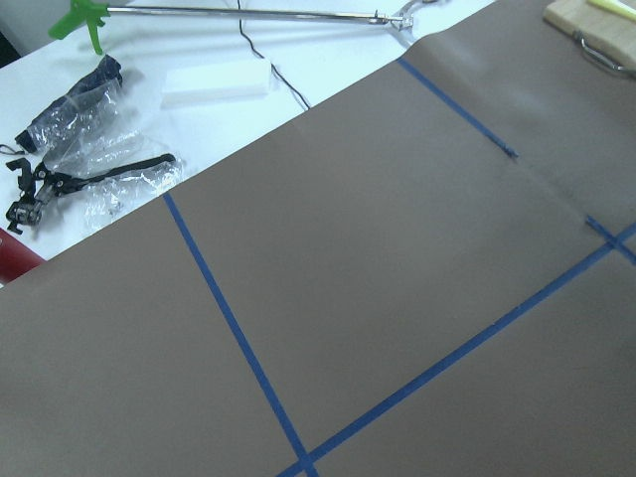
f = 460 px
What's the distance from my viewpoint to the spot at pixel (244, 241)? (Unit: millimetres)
587
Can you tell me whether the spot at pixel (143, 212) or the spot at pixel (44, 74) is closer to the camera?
spot at pixel (143, 212)
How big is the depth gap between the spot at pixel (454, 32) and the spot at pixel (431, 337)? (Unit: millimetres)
227
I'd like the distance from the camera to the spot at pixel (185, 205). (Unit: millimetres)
632
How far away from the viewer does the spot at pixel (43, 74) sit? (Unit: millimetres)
1016
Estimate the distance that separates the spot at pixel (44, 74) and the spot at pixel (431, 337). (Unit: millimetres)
1012
